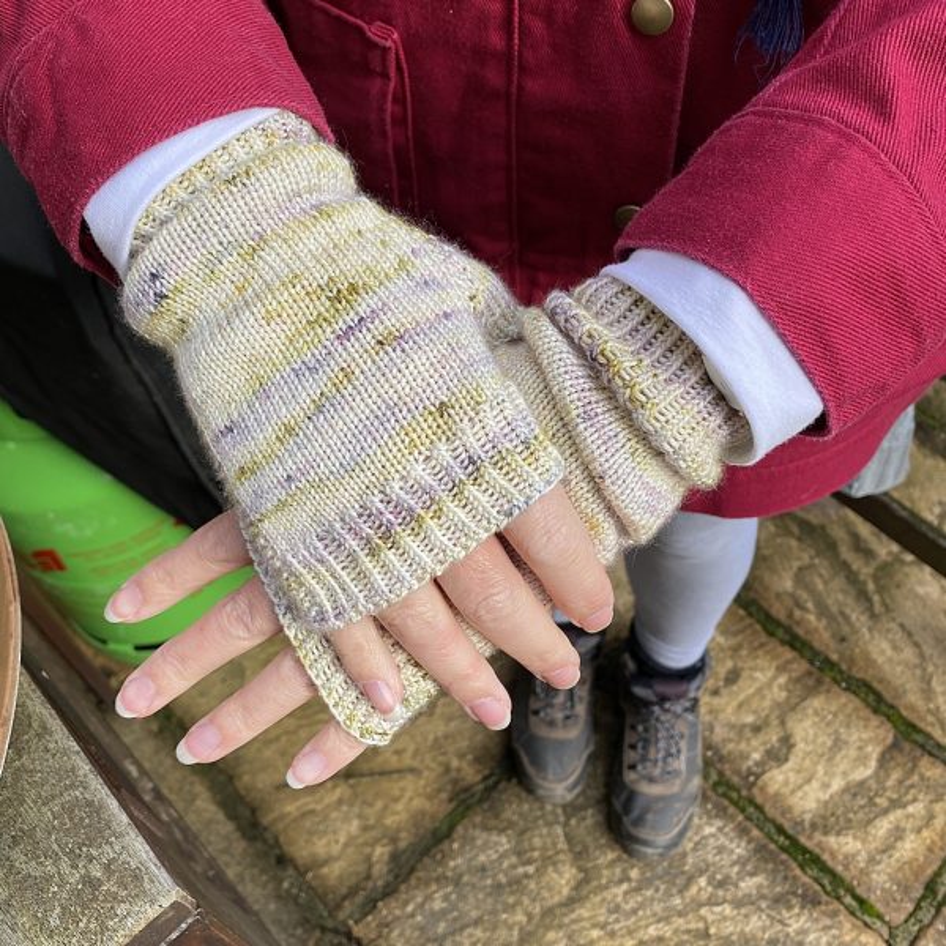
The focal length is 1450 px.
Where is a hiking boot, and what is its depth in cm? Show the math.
Position in the image: (658, 757)
Opposite edges: (634, 640), (650, 855)
Apparent size = √((650 − 634)² + (855 − 640)²) = 216 px
True size ≈ 23.0 cm
Distance from the camera = focal length × true size ÷ apparent size = 1450 × 23.0 ÷ 216 = 154.4 cm
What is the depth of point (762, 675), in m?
1.67
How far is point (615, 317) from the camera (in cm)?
93.2
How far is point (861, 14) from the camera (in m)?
0.90
